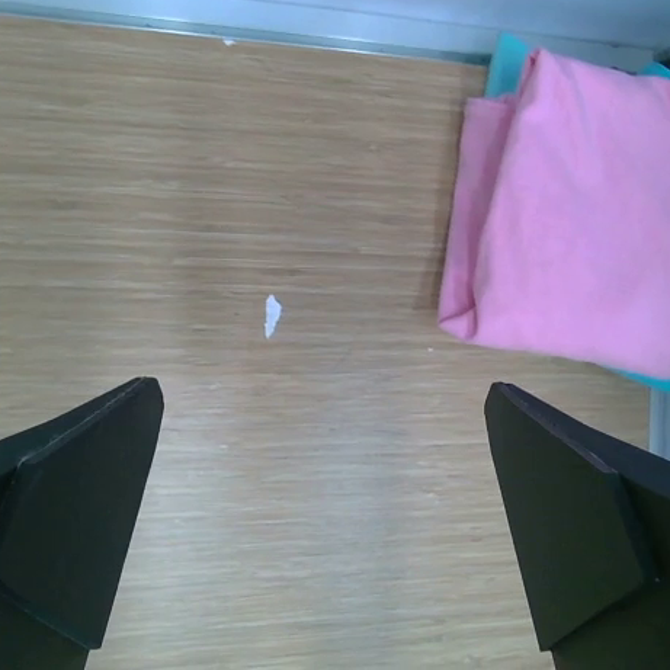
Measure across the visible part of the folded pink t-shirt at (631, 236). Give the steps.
Physical span ≈ 18.6 cm
Opposite edges: (606, 364), (662, 79)
Span in the image = sqrt((662 - 606)^2 + (364 - 79)^2) = 290 px
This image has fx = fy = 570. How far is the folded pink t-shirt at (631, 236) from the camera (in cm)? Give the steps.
Depth = focal length * physical span / span in the image = 570 * 18.6 / 290 = 36.6 cm
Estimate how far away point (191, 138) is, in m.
0.382
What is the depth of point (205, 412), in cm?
38.4
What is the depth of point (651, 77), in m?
0.363
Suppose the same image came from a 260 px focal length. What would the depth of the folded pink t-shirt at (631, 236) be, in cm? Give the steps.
Depth = focal length * physical span / span in the image = 260 * 18.6 / 290 = 16.7 cm
